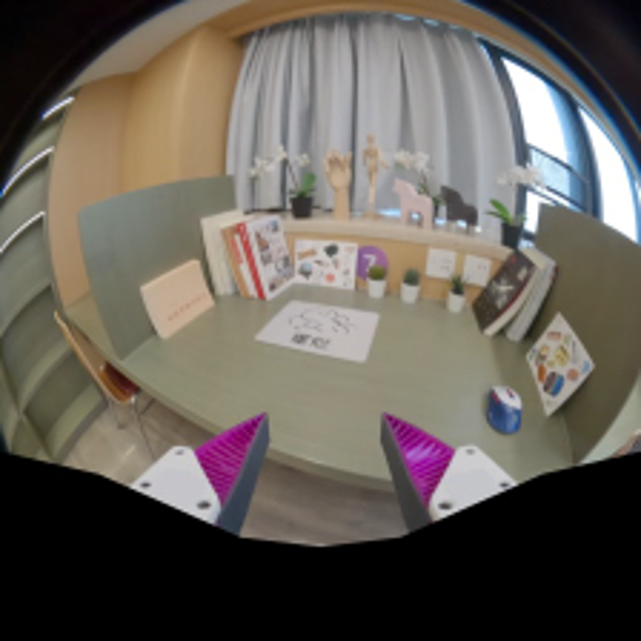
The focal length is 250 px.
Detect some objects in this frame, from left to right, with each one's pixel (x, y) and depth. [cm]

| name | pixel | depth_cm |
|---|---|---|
| book | [178, 296] | 61.6 |
| book | [221, 273] | 75.6 |
| book | [250, 258] | 69.3 |
| white orchid plant | [261, 167] | 73.3 |
| book | [273, 270] | 75.5 |
| sticker-covered white board | [310, 327] | 60.9 |
| book | [316, 261] | 81.3 |
| wooden hand model | [339, 167] | 69.7 |
| purple round sign | [367, 256] | 75.5 |
| wooden mannequin figure | [373, 158] | 74.2 |
| small potted plant | [376, 279] | 73.6 |
| white orchid plant | [404, 158] | 67.9 |
| small potted plant | [410, 284] | 71.0 |
| pink horse figurine | [410, 201] | 69.9 |
| small potted plant | [456, 301] | 65.0 |
| blue computer mouse | [505, 404] | 31.8 |
| book | [510, 287] | 51.3 |

